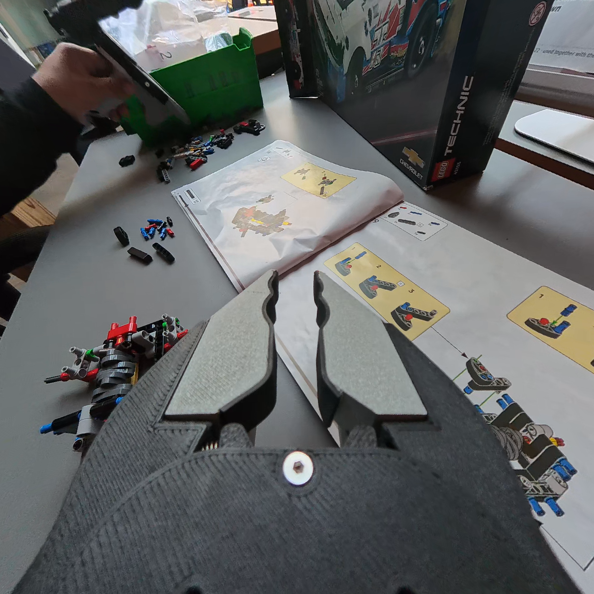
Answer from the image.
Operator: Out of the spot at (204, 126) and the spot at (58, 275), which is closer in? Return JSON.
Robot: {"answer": "spot at (58, 275)"}
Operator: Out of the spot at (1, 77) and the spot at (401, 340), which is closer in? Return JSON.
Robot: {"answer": "spot at (401, 340)"}
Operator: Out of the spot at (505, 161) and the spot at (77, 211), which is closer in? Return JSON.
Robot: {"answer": "spot at (505, 161)"}
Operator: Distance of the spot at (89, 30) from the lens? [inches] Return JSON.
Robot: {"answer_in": 13.2}
